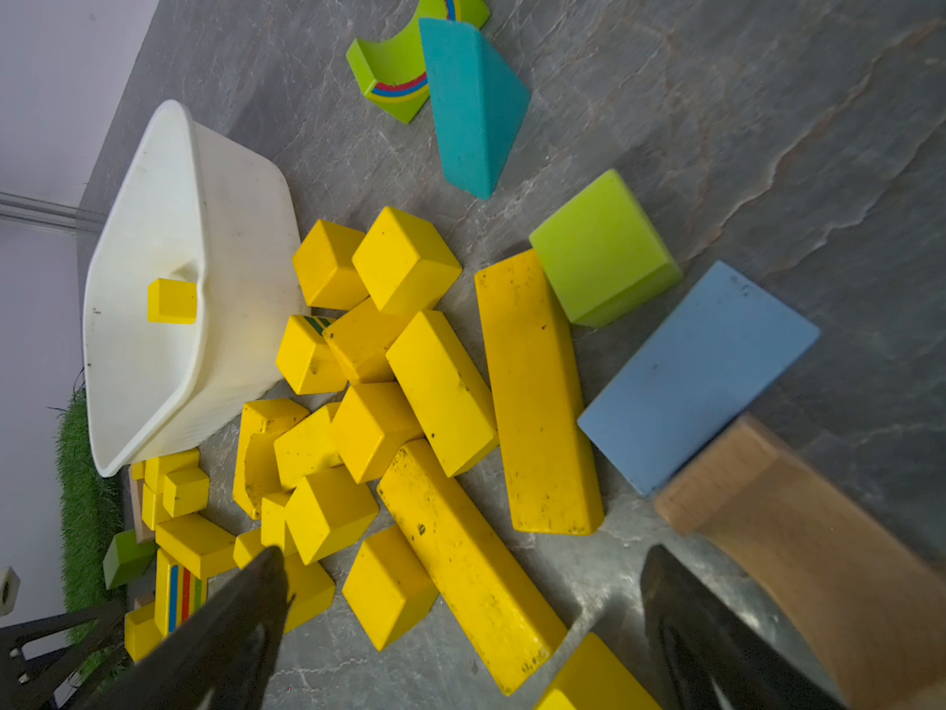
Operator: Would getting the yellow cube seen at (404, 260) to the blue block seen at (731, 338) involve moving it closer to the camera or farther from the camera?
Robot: closer
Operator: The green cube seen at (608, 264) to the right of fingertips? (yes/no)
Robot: Yes.
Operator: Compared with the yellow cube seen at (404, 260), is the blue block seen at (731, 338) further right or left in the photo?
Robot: right
